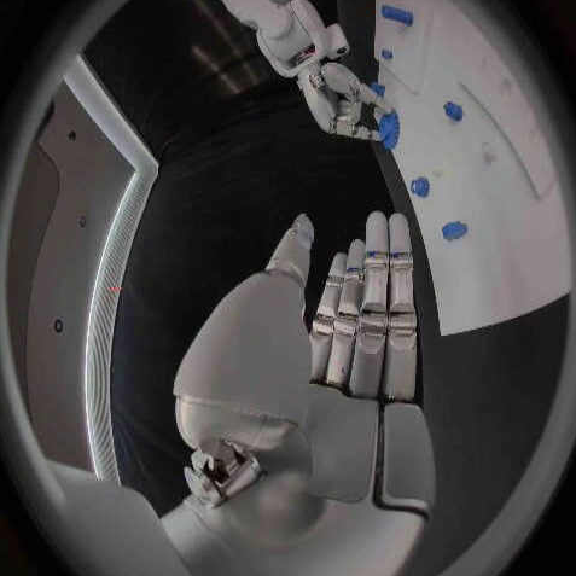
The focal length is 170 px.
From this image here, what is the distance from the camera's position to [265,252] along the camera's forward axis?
70.0 cm

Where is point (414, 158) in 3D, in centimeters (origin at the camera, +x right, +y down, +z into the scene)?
(18.4, -15.1, 16.8)

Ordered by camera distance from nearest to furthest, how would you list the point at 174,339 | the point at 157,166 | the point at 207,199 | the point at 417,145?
the point at 417,145, the point at 174,339, the point at 207,199, the point at 157,166

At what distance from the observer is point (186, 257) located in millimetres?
792

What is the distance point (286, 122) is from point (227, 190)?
59.1 cm

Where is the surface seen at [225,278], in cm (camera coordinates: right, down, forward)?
(-28.1, -3.5, 70.9)

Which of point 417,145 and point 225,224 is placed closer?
point 417,145

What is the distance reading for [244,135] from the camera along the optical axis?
999 mm

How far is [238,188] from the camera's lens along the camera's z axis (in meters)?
0.844

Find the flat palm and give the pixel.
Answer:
(361, 337)

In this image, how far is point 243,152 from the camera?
0.935 meters

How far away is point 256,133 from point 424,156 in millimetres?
1187

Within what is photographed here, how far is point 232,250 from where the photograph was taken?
0.740 metres

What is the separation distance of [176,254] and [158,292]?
0.204m

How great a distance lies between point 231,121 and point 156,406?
1749 millimetres

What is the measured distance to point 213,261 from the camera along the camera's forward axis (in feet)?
2.452

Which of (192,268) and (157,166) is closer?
(192,268)

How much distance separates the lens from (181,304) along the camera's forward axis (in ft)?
2.322
